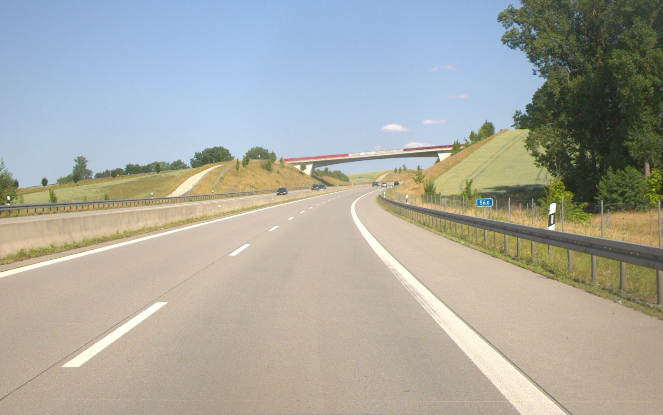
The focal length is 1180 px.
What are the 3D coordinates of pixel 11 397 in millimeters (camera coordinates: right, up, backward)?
(-2349, -1423, -8762)

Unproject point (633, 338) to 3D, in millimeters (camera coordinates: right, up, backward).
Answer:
(3228, -1418, -12571)

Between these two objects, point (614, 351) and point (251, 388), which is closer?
point (251, 388)

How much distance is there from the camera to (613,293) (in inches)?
694

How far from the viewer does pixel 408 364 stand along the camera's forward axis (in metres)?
10.5

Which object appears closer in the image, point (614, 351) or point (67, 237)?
point (614, 351)

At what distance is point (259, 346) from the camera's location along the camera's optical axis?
38.5 ft

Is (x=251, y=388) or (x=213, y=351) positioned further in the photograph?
(x=213, y=351)

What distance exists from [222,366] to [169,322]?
3.61 meters

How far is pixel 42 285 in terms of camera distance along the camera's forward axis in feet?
62.1

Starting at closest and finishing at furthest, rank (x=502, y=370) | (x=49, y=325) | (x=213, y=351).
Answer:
(x=502, y=370), (x=213, y=351), (x=49, y=325)

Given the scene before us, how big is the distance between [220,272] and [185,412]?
13.8 meters

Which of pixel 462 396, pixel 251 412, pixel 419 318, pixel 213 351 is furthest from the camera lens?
pixel 419 318

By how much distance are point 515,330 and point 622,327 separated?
4.33ft

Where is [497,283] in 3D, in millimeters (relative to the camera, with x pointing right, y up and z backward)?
(2795, -1323, -19644)

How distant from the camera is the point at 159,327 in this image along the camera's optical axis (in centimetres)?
1326

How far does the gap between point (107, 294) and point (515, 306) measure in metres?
5.96

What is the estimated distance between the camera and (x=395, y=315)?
48.4 ft

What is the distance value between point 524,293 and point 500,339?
225 inches

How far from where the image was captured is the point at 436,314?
1483 centimetres

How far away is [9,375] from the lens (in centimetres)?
978

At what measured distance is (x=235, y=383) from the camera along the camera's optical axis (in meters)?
9.45

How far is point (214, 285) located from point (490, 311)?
18.1ft
